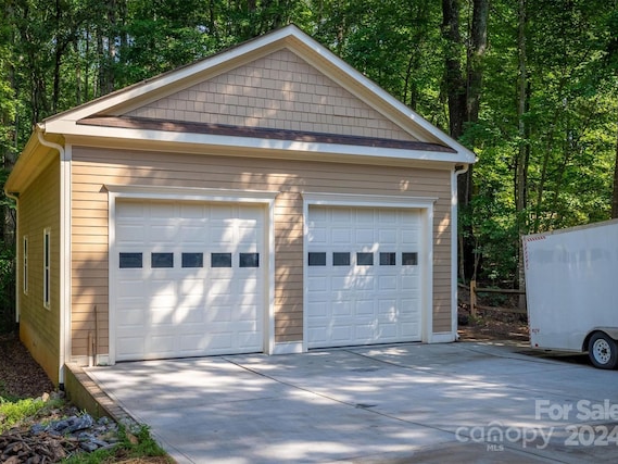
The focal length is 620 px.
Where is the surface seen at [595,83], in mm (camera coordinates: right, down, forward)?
(6024, -3127, 13170)

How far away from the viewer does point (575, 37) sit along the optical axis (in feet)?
53.7

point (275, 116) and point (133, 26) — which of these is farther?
point (133, 26)

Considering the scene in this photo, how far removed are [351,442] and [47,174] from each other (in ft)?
25.4

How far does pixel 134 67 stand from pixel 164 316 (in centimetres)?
1182

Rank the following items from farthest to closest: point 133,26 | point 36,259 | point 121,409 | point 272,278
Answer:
point 133,26, point 36,259, point 272,278, point 121,409

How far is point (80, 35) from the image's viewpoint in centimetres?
2104

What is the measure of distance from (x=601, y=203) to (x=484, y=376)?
560 inches

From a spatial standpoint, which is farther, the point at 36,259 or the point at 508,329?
the point at 508,329

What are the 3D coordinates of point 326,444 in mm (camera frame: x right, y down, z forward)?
(153, 1886, 5515)

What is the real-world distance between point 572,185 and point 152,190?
1600 cm

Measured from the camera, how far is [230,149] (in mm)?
10053

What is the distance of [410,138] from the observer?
11.9 meters

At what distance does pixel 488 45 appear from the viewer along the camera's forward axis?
21924 millimetres

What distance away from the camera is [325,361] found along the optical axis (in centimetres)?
1007

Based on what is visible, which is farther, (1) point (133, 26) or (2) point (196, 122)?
(1) point (133, 26)

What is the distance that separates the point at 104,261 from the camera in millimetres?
9307

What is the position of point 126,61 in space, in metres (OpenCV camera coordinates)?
(-5.98, -5.59, 20.30)

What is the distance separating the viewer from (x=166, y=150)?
9.73 m

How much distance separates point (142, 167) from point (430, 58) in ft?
47.7

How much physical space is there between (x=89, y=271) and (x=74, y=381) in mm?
1688

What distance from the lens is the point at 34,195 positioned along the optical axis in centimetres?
1277

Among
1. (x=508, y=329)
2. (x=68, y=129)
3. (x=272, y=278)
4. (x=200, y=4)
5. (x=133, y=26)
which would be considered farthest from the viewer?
(x=200, y=4)
